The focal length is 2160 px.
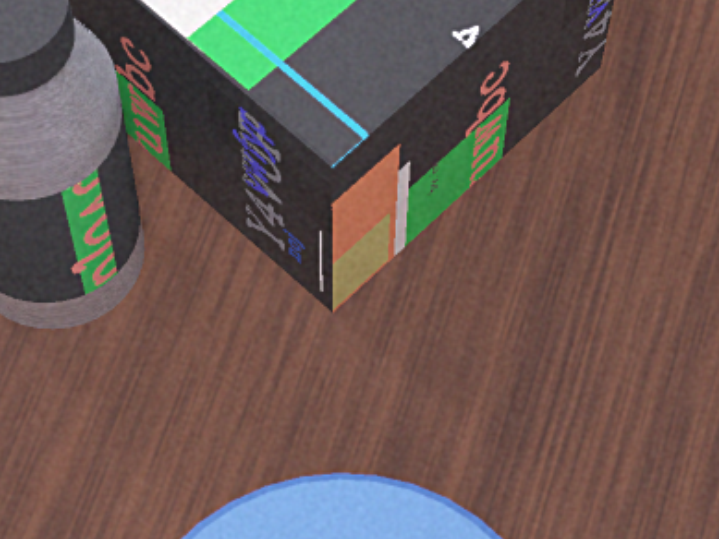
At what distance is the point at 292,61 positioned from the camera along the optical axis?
1.618 ft

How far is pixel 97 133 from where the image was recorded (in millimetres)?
481

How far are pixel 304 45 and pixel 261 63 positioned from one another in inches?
0.42

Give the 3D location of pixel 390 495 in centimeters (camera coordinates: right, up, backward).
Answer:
(0.6, -4.2, -40.1)

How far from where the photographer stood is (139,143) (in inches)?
22.41

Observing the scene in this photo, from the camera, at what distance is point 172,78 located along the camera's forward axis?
518 millimetres

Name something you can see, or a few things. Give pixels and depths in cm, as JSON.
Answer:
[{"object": "bottle", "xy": [28, 139], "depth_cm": 47.1}]

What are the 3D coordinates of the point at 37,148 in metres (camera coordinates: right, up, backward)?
(-0.069, 0.026, -0.473)

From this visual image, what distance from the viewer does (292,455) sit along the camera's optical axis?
20.92 inches

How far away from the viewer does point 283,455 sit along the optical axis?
53.1 cm

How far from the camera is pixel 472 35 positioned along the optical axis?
49.7 centimetres

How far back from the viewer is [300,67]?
1.616ft
